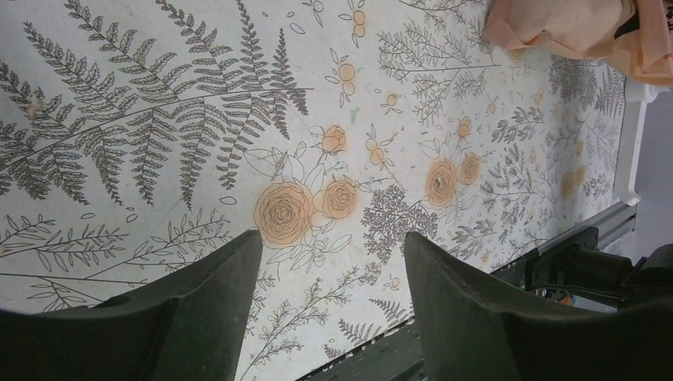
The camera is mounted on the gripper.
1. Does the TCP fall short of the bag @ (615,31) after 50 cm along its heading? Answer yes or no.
No.
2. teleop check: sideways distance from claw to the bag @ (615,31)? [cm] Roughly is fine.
right by 24
